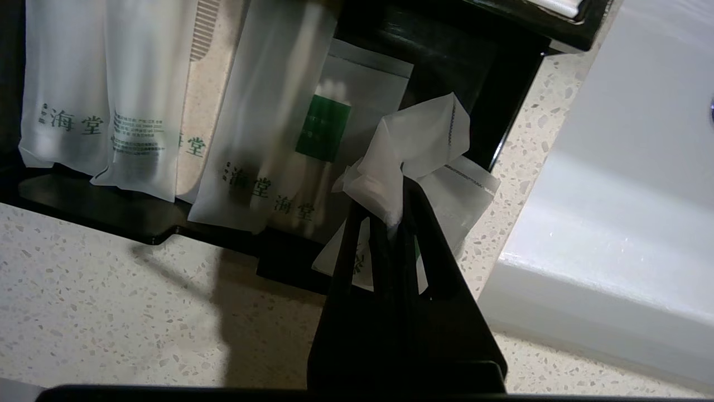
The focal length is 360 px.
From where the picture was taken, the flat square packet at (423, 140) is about 13 cm away.
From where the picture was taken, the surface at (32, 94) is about 16 cm away.
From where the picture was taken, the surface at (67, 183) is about 17 cm away.
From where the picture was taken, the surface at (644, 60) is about 32 cm away.
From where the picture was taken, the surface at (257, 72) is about 16 cm away.
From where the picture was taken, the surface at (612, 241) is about 37 cm away.
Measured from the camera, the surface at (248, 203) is 17 cm away.
